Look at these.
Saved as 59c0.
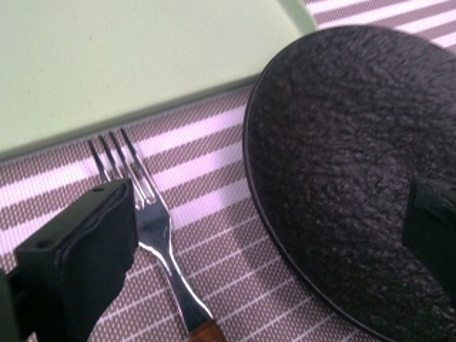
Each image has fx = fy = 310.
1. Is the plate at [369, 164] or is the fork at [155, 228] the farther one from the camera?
The plate.
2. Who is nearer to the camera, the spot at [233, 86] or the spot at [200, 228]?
The spot at [200, 228].
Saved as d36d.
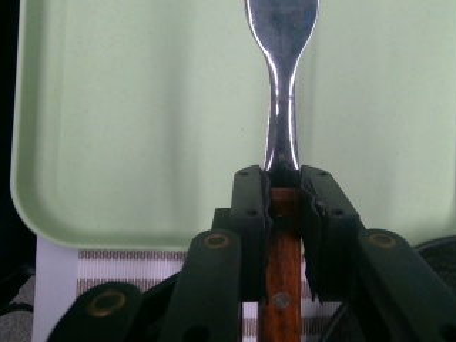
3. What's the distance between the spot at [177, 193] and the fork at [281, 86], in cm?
10.5 centimetres.
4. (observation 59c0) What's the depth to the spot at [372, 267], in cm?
15.7 centimetres.
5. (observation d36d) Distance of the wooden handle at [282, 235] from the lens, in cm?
8.6 centimetres.
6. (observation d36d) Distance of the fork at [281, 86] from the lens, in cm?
9.6 centimetres.
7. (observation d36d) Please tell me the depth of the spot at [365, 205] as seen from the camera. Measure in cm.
18.8 centimetres.
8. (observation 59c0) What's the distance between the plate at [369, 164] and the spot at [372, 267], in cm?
6.3 centimetres.
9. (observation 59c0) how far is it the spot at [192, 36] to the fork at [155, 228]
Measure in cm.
13.5 centimetres.
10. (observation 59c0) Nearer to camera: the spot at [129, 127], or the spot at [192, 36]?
The spot at [129, 127].
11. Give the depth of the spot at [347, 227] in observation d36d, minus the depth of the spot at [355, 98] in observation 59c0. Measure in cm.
-13.5 centimetres.
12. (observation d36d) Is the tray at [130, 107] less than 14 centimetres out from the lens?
No.
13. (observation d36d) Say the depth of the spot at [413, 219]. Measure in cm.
19.0 centimetres.
